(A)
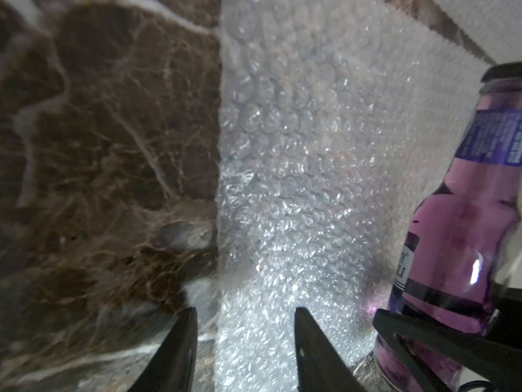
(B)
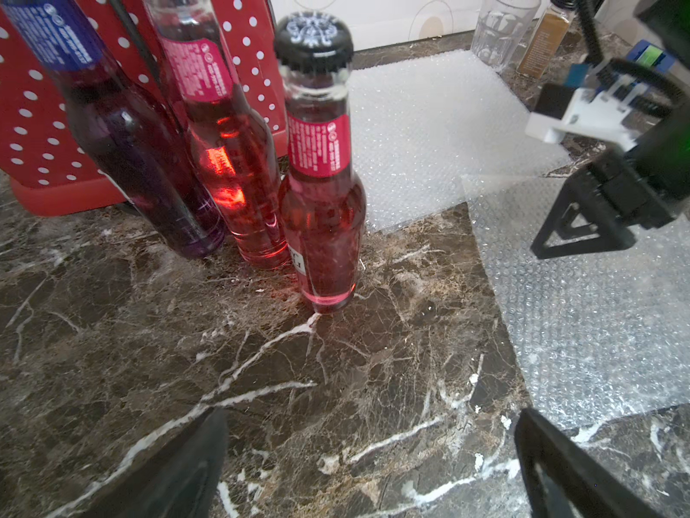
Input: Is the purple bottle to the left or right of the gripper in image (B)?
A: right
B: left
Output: B
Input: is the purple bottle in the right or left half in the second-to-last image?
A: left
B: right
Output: B
